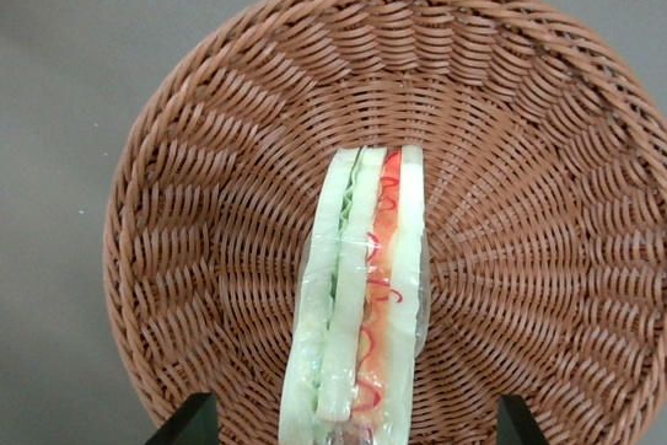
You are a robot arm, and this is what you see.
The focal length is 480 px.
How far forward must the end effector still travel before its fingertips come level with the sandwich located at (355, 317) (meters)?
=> about 0.029 meters
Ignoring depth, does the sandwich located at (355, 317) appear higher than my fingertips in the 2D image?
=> yes
